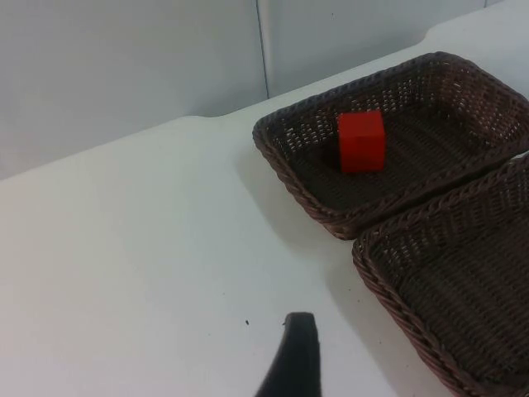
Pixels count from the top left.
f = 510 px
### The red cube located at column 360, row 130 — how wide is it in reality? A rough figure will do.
49 mm

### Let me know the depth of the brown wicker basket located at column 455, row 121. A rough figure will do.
636 mm

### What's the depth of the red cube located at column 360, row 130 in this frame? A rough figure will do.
562 mm

